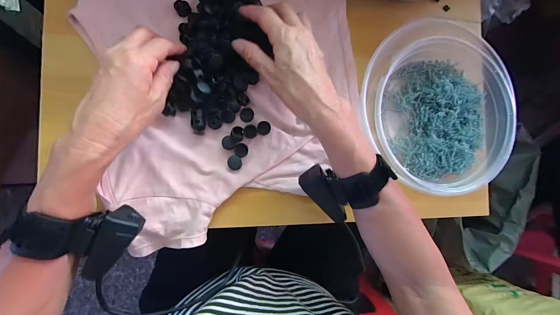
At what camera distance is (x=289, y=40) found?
26.3 centimetres

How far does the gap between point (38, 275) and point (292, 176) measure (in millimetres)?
260

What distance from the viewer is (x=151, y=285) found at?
0.432m

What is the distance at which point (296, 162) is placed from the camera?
0.345m

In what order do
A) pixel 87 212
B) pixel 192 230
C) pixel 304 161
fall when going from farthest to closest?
pixel 304 161 → pixel 192 230 → pixel 87 212

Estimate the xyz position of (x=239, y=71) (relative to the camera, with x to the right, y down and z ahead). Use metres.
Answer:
(-0.050, -0.106, 0.326)

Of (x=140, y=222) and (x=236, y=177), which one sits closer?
(x=140, y=222)

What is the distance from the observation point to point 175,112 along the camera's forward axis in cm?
31.8

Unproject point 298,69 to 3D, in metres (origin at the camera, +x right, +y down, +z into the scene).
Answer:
(0.018, -0.086, 0.258)

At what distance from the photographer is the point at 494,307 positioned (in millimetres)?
572

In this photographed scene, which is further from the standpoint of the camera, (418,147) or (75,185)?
(418,147)

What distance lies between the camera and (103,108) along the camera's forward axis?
0.734 feet

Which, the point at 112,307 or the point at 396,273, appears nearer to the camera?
the point at 396,273

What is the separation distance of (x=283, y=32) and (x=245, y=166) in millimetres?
159

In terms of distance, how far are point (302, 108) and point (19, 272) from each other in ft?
0.915

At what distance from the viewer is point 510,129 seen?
366mm

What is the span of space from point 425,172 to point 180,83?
341 millimetres

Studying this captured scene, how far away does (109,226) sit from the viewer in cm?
24.4

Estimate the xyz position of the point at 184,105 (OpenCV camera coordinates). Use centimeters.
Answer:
(-11.5, -6.2, 32.1)

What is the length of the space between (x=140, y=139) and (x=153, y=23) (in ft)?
0.462

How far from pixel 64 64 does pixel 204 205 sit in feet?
0.786

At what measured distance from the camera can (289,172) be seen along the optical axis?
0.342m

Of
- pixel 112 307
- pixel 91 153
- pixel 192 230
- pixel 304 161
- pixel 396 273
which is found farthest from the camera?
pixel 112 307
